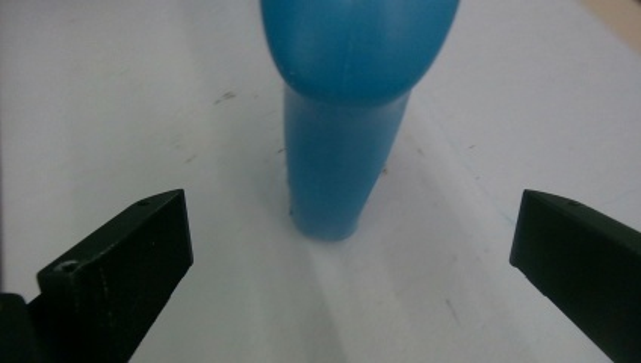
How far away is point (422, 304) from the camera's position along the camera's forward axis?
7.46 inches

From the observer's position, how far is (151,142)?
23.3cm

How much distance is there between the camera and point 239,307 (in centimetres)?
18.6

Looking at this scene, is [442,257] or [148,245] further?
[442,257]

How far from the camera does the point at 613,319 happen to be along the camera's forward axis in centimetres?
6.7

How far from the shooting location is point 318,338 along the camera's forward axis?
0.180 m

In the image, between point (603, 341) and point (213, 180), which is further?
point (213, 180)

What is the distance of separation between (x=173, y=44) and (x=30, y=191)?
152 mm

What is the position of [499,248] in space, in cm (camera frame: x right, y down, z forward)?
(11.3, 4.3, 20.5)

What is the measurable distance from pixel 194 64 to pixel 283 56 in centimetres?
22.1

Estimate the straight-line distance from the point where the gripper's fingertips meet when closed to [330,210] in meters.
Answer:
0.041

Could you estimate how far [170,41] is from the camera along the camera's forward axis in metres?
0.278

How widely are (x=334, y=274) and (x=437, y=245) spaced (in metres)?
0.067

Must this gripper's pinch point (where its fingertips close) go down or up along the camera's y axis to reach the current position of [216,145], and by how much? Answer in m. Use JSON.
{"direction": "up", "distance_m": 0.031}

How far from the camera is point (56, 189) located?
21.4cm

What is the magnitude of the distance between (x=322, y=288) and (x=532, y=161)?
175 mm

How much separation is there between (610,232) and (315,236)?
148 mm

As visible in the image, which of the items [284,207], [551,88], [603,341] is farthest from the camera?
[551,88]

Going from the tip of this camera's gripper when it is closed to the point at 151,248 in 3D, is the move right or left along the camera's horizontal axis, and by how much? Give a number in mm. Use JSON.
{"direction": "left", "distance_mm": 48}

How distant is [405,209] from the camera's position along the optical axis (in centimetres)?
21.6

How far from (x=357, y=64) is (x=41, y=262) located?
0.223 meters

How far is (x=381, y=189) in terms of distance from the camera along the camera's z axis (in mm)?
221

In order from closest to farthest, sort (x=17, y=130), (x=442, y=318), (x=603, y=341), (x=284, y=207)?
(x=603, y=341), (x=442, y=318), (x=284, y=207), (x=17, y=130)

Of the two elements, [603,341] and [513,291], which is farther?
[513,291]

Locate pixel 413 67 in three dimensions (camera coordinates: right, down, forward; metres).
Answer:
(0.022, -0.027, 0.077)

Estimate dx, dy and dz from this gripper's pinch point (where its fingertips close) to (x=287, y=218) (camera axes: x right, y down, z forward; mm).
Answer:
(-29, 17, 98)

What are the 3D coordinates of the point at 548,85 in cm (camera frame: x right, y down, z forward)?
(18.7, -7.8, 26.7)
